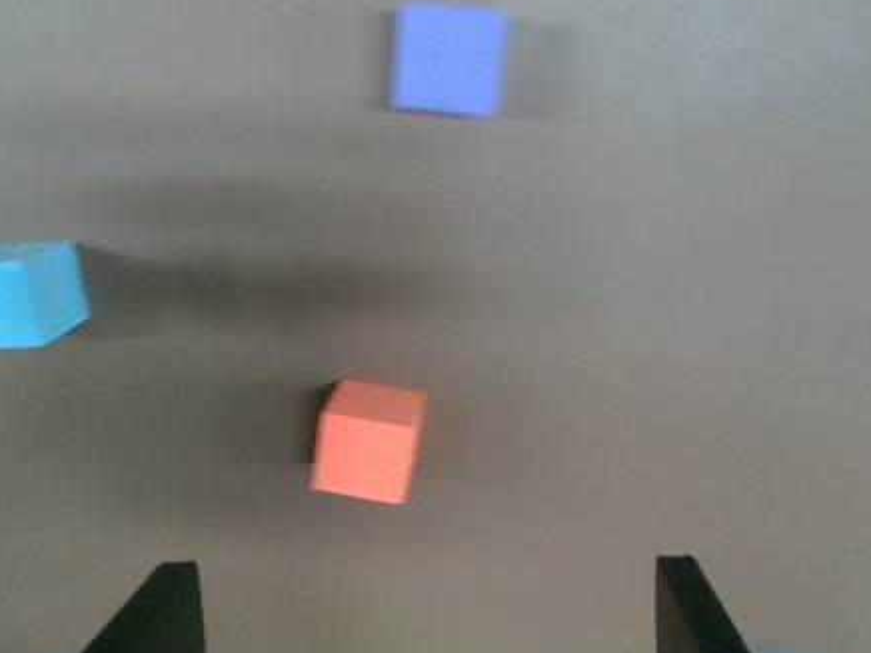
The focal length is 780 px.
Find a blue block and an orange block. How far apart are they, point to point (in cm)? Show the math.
Blue block: at (10, 296), depth ≈ 49.9 cm
Orange block: at (370, 422), depth ≈ 52.3 cm
Offset across the image ≈ 24.6 cm
Depth offset = 52.3 - 49.9 = 2.4 cm
Distance = sqrt(offset across the image^2 + depth offset^2) = sqrt(24.6^2 + 2.4^2) = 24.7 cm
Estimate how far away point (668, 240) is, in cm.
53.3
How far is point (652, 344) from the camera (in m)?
0.56
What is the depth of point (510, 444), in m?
0.59
